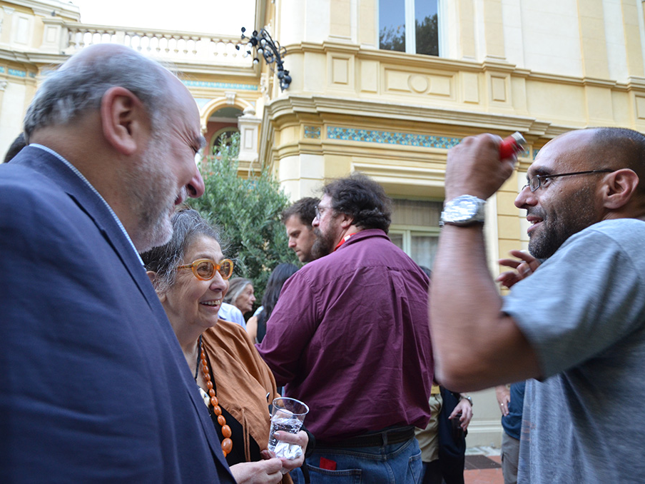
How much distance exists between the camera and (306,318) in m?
2.16

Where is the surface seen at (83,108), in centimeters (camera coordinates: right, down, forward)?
(-47, -26, 93)

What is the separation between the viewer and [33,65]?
1379 cm

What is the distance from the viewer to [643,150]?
1.27 meters

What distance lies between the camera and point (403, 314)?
2300mm

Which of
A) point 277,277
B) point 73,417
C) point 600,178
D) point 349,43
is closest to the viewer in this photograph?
point 73,417

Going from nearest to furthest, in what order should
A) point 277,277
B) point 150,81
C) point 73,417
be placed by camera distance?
point 73,417
point 150,81
point 277,277

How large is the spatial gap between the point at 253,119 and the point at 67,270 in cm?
1076

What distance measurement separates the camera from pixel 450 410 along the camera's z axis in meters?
3.49

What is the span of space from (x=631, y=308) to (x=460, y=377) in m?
0.35

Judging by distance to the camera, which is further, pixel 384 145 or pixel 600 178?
pixel 384 145

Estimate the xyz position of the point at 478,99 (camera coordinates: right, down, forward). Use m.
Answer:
(2.44, -2.23, 7.60)

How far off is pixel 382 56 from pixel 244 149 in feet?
13.7

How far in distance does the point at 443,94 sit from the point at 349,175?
17.1 ft

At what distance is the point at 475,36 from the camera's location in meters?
7.82

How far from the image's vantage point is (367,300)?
2.20 metres

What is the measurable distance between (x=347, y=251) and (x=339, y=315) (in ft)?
1.12

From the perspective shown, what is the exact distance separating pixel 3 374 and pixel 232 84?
15.8 meters

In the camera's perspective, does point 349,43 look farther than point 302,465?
Yes

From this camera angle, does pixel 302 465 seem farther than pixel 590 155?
Yes

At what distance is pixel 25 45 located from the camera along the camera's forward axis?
1397 centimetres

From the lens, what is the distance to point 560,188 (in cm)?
130

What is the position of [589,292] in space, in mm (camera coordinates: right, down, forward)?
(492, 93, 900)
